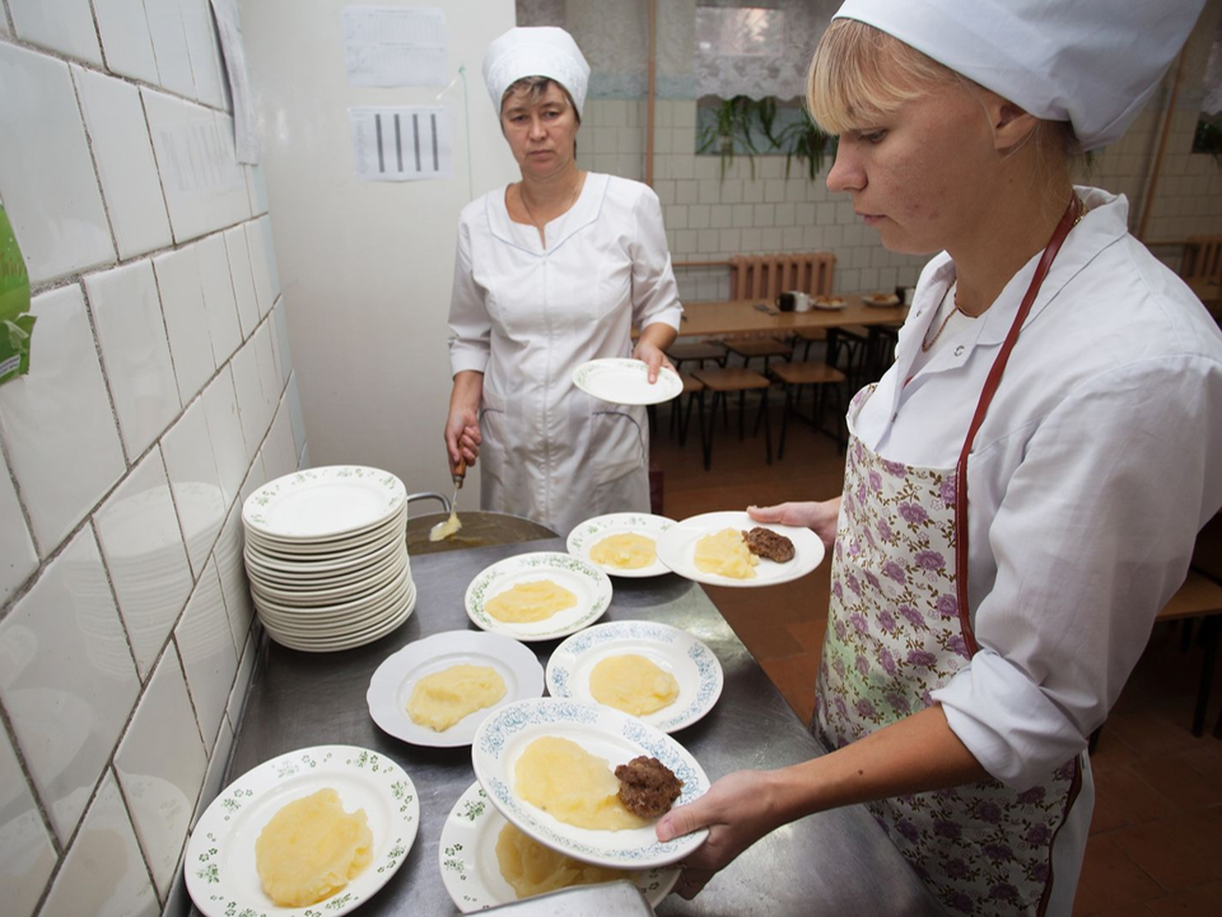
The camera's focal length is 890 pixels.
Give the 3D distance separating the metal ladle @ (453, 508) and the white chef hat @ (536, 61).
Looks like 0.96 m.
Tell me the distance from the viewpoint to the white sleeve @ (467, 312).
The camera is 2.21 m from the white sleeve @ (467, 312).
Estimate the distance from the camera to the plate with green leaf pattern @ (535, 573).
It's 1.56 m away.
Are the camera and the white chef hat @ (536, 61) more than 3 m apart?
no
